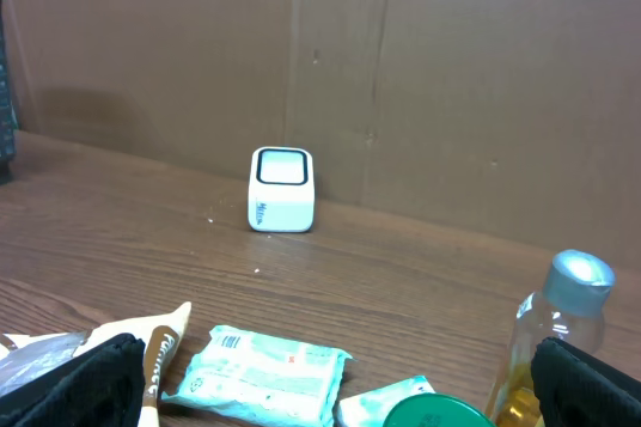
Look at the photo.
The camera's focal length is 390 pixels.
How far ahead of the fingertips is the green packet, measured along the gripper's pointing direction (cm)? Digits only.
13.7

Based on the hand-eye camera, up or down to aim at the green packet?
down

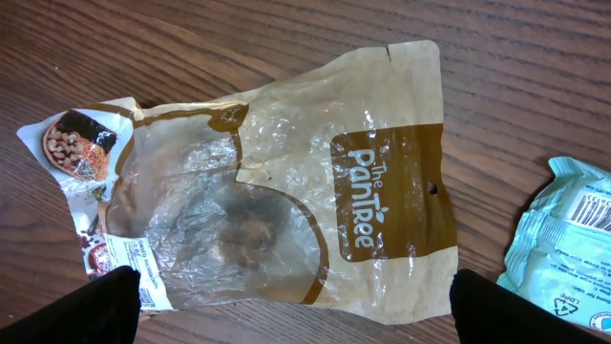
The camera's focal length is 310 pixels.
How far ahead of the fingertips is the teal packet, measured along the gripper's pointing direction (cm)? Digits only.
4.3

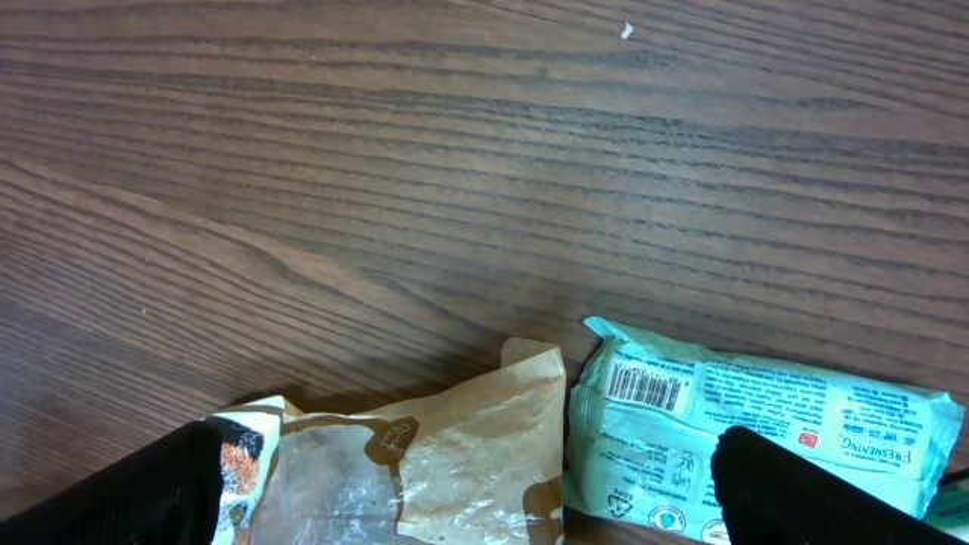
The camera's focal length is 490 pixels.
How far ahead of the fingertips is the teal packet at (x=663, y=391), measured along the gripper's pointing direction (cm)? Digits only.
7.4

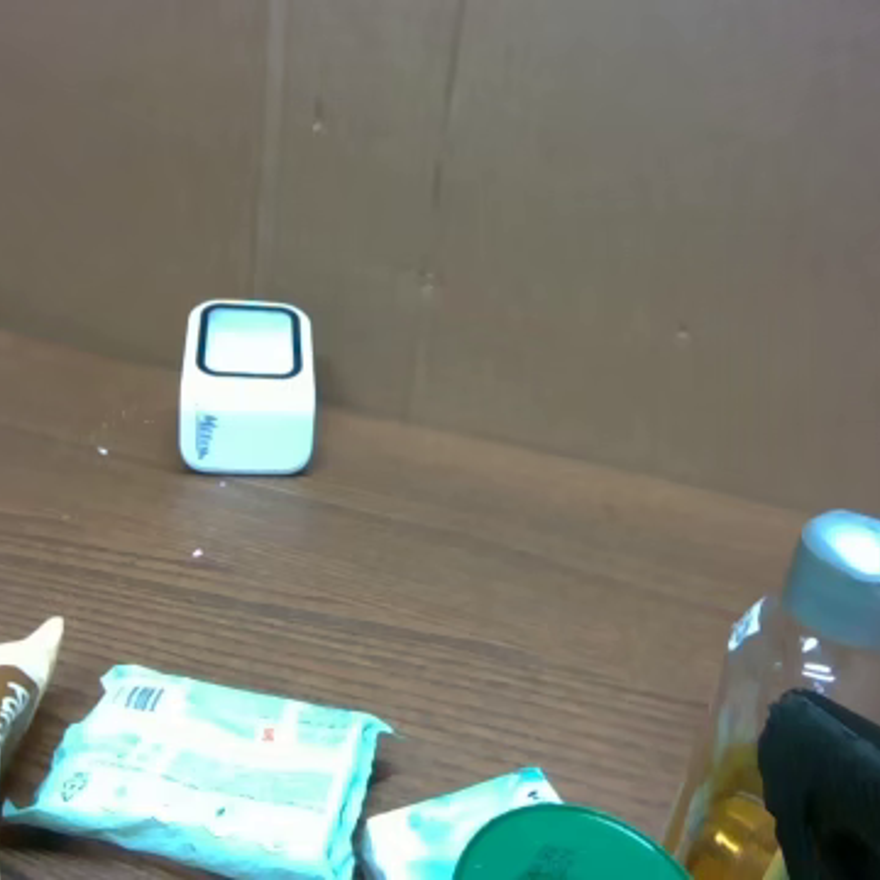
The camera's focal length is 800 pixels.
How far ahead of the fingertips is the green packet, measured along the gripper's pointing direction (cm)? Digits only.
13.7

